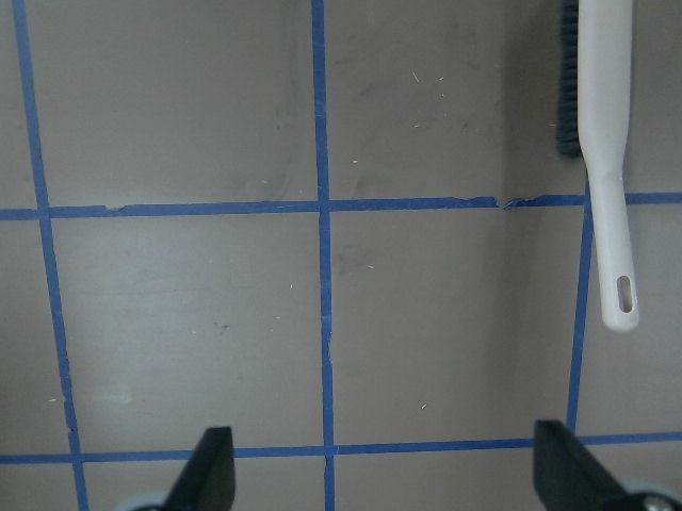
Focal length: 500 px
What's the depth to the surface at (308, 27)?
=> 0.404 metres
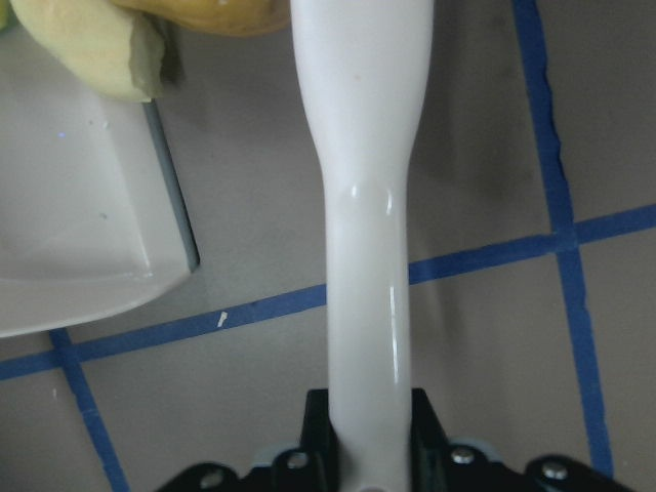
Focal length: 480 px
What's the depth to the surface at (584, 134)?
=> 0.192 metres
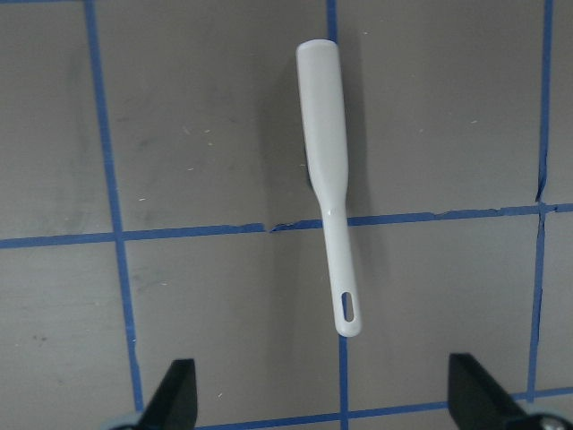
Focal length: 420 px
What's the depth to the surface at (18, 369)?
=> 0.452 metres
